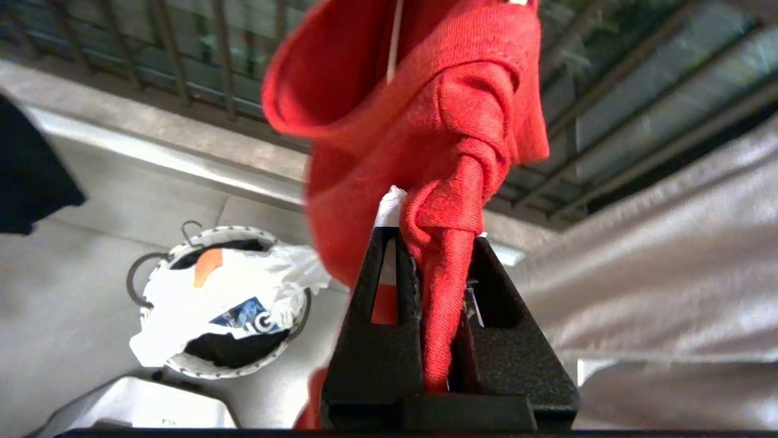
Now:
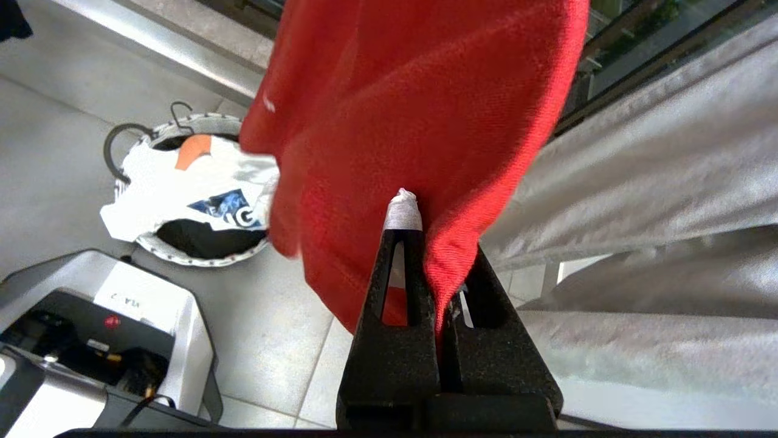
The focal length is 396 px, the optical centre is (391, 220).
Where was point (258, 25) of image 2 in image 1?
[252, 131]
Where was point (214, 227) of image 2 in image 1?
[236, 336]
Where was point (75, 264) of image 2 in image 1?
[113, 393]
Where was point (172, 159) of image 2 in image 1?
[189, 277]
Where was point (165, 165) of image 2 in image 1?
[183, 284]
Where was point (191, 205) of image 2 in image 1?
[212, 321]
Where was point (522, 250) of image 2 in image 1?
hidden
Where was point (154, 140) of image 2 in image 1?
[170, 262]
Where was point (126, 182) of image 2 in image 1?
[150, 308]
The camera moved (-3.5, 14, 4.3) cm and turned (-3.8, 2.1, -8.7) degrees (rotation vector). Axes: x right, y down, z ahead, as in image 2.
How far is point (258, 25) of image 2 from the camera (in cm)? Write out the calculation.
Match in image 1: (252, 131)
Lens distortion: small
With the camera's turn undone = (252, 131) rotated by (3.8, -2.1, 8.7) degrees = (250, 80)
Parallax in y = 80 - 25 = 55 px
Pixels from centre = 80 - 220 = -140 px
Depth = (focal length * move down - pixels from centre * move ahead) / parallax = (396 * 14 - (-140) * 4.3) / 55 = (5544 - (-602)) / 55 = 6146 / 55 = 111.7 cm
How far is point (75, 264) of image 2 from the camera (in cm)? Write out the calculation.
Match in image 1: (113, 393)
Lens distortion: small
With the camera's turn undone = (113, 393) rotated by (3.8, -2.1, 8.7) degrees = (76, 322)
Parallax in y = 322 - 264 = 58 px
Pixels from centre = 322 - 220 = 102 px
Depth = (focal length * move down - pixels from centre * move ahead) / parallax = (396 * 14 - 102 * 4.3) / 58 = (5544 - 438.6) / 58 = 5105.4 / 58 = 88.0 cm
